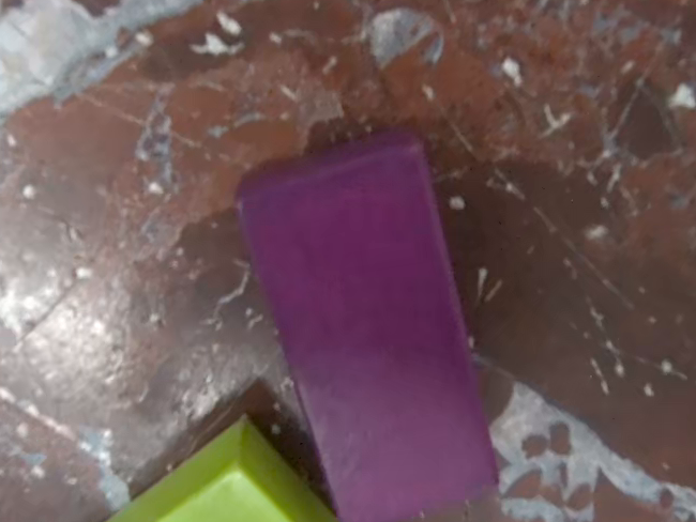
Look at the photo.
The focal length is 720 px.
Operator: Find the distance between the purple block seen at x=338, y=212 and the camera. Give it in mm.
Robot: Depth: 108 mm.
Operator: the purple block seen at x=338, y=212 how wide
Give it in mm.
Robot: 28 mm
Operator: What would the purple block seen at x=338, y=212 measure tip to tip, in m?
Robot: My estimate is 0.060 m.
